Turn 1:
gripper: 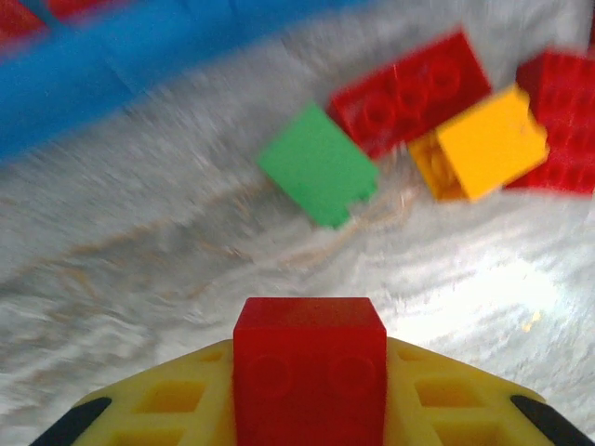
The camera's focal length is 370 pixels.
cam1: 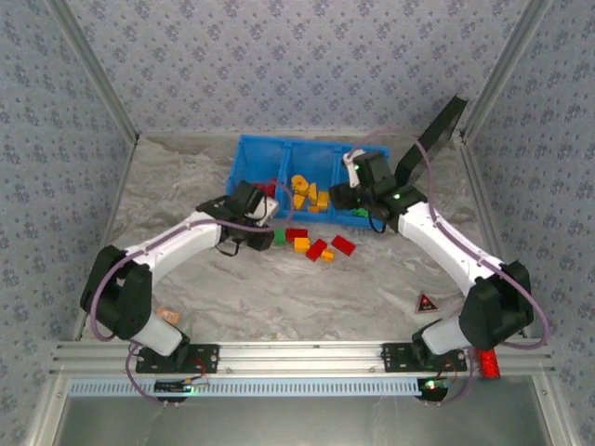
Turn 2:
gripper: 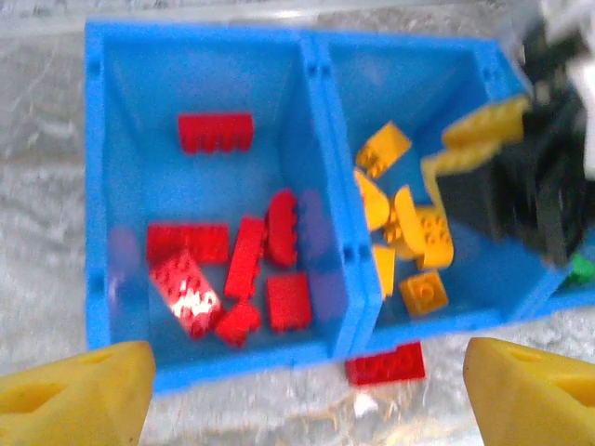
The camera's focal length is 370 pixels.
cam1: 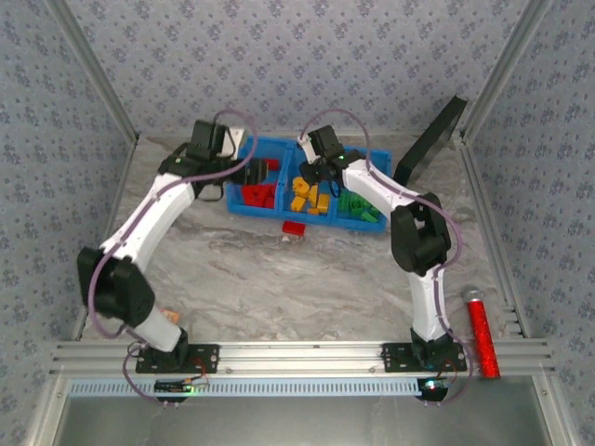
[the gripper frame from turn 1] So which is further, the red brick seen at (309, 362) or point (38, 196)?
point (38, 196)
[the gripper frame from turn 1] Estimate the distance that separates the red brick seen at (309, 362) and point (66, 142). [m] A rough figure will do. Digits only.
0.15
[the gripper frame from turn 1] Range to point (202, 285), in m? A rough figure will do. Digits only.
0.17
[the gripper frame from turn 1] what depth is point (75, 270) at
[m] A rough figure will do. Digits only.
0.16
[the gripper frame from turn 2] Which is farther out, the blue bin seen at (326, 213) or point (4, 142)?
point (4, 142)
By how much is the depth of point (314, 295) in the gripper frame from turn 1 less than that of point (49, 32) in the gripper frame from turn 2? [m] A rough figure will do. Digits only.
0.18
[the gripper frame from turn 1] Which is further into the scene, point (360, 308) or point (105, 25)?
point (105, 25)
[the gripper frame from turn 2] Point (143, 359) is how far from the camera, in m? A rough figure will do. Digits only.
0.09
